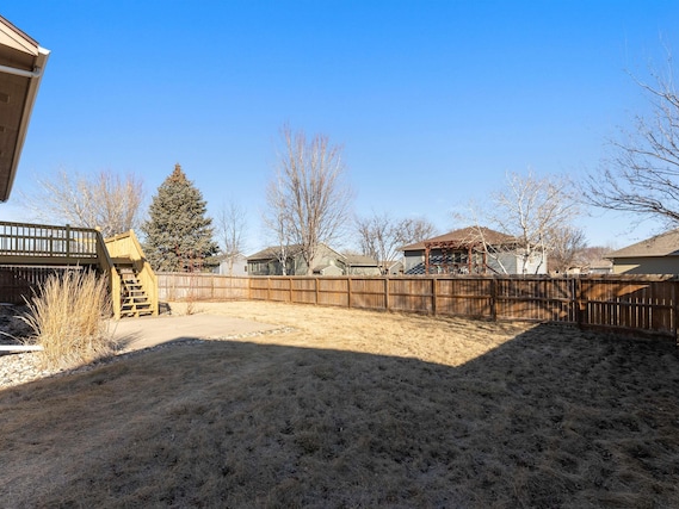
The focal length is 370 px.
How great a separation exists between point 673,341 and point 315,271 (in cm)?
2805

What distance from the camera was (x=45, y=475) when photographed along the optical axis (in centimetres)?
265

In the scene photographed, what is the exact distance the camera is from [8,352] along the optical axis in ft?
20.4

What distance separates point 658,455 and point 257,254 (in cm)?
3632

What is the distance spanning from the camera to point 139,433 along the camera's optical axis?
3.28 metres

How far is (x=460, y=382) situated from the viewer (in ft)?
16.2

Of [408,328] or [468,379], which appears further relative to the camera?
[408,328]

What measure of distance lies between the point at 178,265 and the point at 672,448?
29556mm

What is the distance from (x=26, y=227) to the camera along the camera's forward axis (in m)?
10.4

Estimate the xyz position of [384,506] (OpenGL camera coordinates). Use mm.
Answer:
(294, -1622, -2382)

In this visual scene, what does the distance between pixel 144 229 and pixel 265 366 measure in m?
27.7

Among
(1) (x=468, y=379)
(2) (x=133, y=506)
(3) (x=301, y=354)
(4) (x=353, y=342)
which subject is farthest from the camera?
(4) (x=353, y=342)

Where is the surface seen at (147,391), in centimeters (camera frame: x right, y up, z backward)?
(-227, -163, -448)

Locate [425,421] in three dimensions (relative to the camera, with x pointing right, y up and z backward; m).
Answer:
(0.86, -1.67, -3.68)

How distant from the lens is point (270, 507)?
91.5 inches

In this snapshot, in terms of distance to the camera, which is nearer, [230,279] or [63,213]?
[230,279]

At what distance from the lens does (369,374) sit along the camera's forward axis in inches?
202

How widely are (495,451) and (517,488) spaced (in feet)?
1.79

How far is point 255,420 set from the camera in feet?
11.7

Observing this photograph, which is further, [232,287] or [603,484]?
[232,287]

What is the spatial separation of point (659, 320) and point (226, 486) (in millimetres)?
8389

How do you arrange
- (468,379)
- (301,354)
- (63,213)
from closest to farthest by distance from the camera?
(468,379) < (301,354) < (63,213)

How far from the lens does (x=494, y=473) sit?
2.77m
